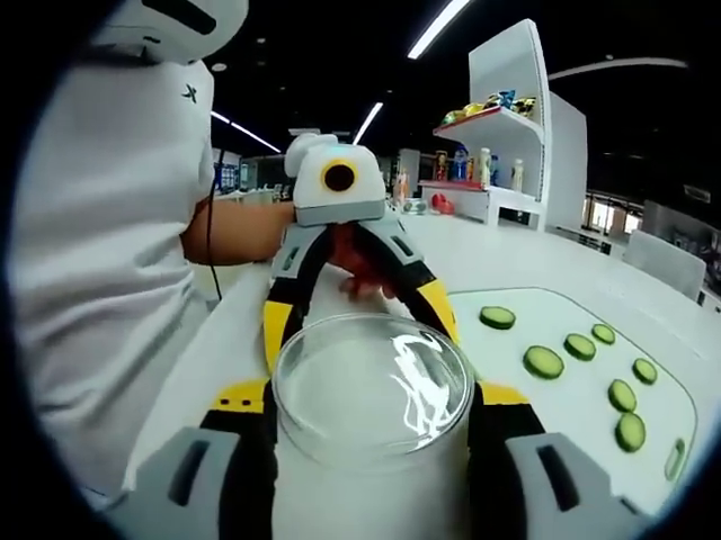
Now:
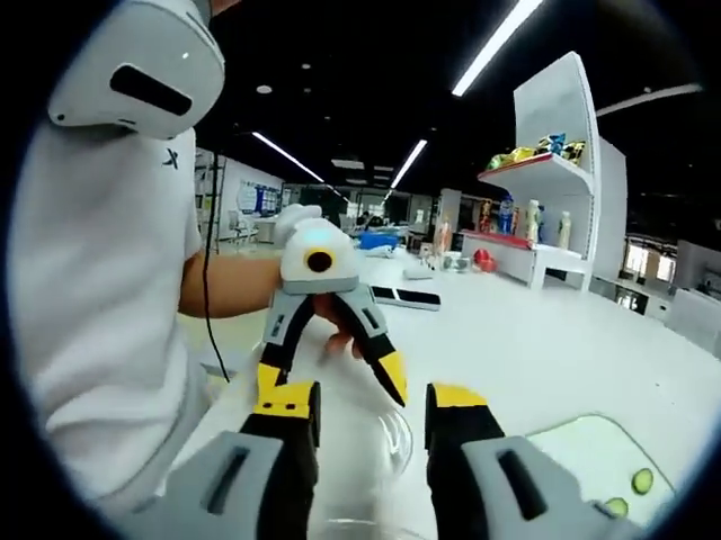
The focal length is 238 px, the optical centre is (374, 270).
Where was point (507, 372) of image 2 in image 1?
[462, 263]
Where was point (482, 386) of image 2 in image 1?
[441, 268]
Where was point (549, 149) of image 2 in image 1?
[498, 103]
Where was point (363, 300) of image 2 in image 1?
moved
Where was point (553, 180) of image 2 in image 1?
[504, 131]
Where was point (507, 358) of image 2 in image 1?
[462, 257]
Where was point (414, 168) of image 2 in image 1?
[370, 129]
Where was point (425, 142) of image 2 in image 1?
[381, 104]
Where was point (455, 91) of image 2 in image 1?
[411, 54]
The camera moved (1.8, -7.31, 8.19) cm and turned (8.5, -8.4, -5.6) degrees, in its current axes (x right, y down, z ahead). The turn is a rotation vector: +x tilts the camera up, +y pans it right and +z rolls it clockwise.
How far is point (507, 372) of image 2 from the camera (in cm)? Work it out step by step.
Match in image 1: (462, 263)
Lens distortion: too large to triangulate
Depth by eye ≈ 24.5 cm
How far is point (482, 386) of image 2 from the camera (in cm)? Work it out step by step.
Match in image 1: (441, 268)
Lens distortion: too large to triangulate
Depth by eye ≈ 22.2 cm
